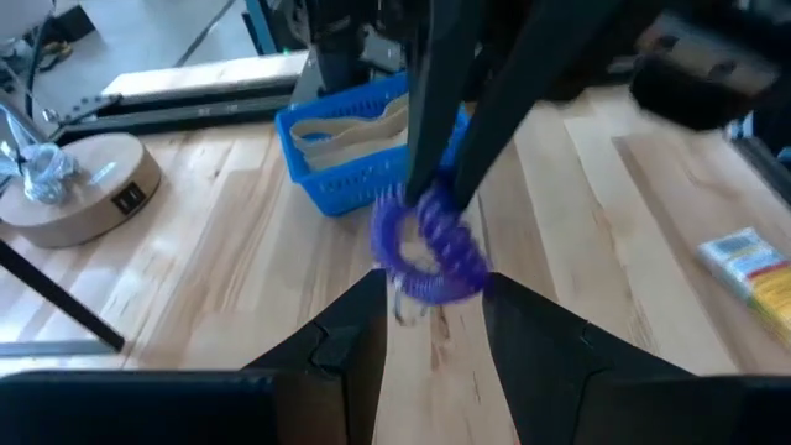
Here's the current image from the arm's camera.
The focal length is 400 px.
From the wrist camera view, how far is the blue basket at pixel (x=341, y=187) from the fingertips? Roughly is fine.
Approximately 0.24 m.
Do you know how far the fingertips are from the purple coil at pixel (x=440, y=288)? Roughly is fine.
The gap is 0.01 m.
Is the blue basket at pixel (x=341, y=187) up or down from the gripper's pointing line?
Go down.
